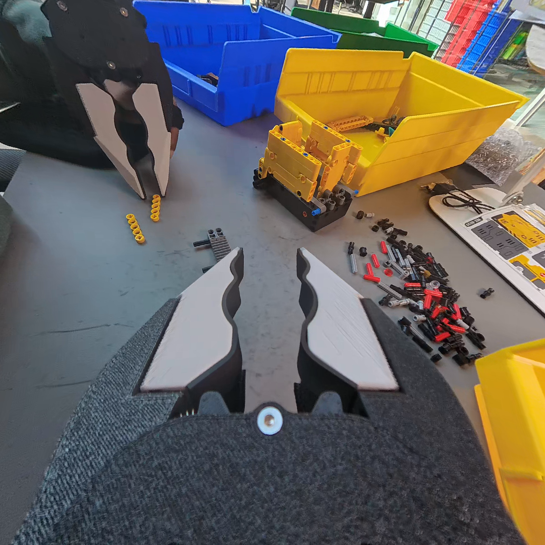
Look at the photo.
the surface at (x=487, y=63) depth (from camera)	336.3 centimeters
farther from viewpoint the surface at (x=539, y=86) vs the surface at (x=23, y=421)	The surface at (x=539, y=86)
farther target (the surface at (x=228, y=54), the surface at (x=379, y=316))	The surface at (x=228, y=54)
